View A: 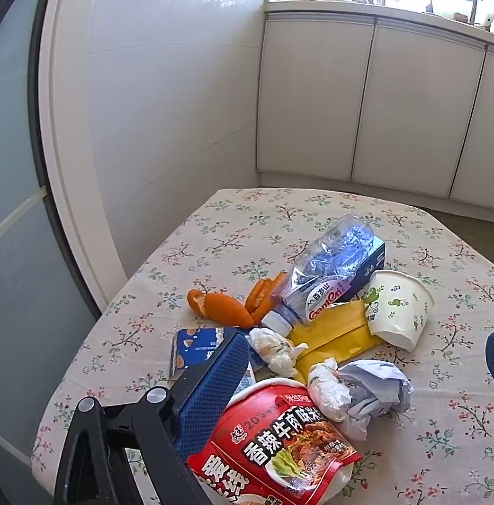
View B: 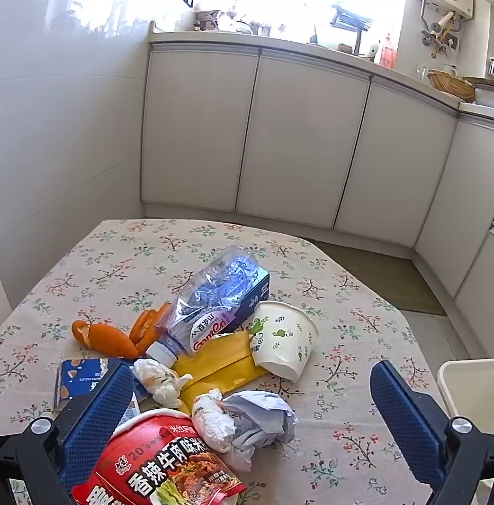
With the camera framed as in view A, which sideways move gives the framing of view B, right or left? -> right
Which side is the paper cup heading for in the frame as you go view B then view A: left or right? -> right
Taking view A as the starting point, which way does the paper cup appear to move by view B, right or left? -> left
